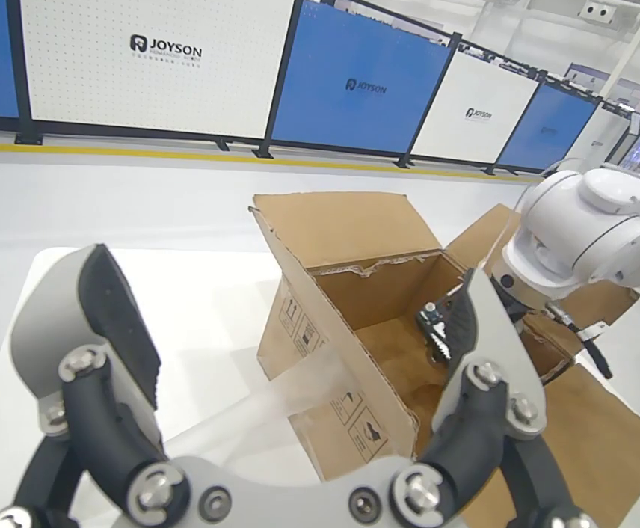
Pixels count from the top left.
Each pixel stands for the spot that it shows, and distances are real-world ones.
The Euclidean distance from the point at (236, 188) to the point at (398, 304) measures 5.8 feet.
The camera sees the point at (512, 156) at a depth of 13.2 feet.
For the point at (496, 154) versus the point at (90, 175), closer to the camera is the point at (90, 175).
The distance between the camera and the point at (434, 152) comes out to 11.4 feet.
From the viewpoint, the point at (264, 114) is farther than the point at (398, 304) by approximately 6.1 feet.
The real-world distance between the point at (512, 156) and the point at (264, 114) is approximately 9.6 feet.
